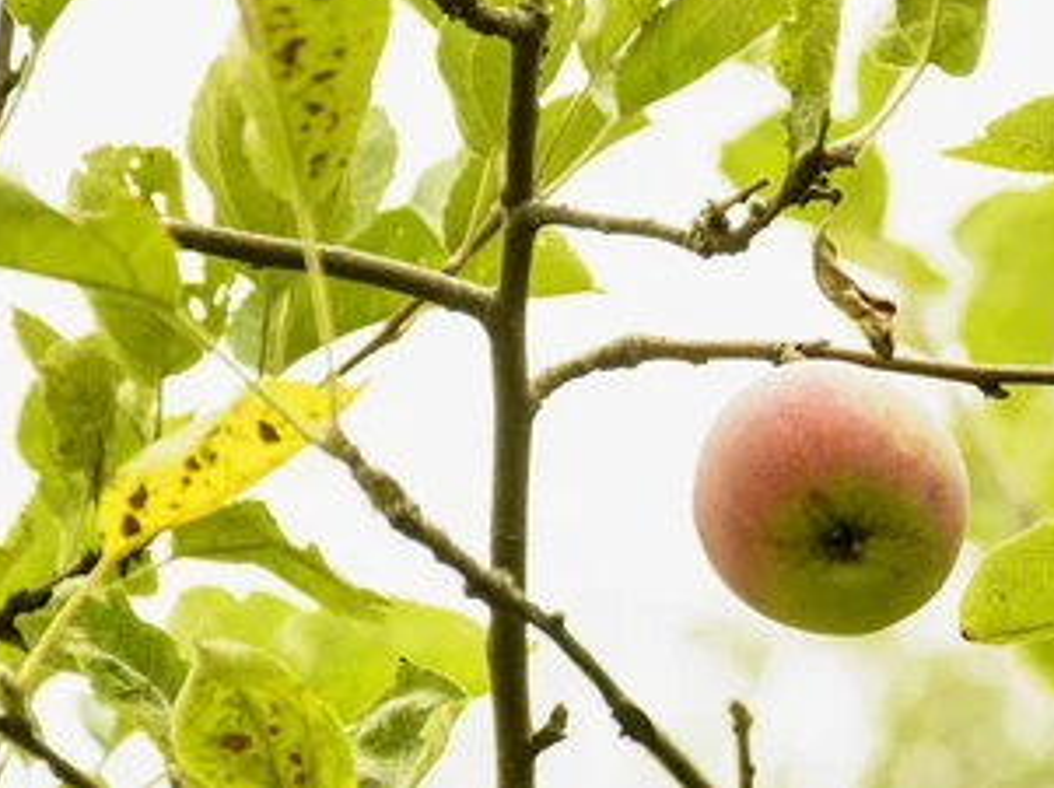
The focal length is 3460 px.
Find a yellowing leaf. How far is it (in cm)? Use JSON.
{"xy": [208, 460], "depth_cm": 73.8}
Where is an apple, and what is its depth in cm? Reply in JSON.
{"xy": [831, 499], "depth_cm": 99.5}
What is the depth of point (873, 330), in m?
0.863
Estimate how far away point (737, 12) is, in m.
0.873
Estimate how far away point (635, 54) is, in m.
0.880
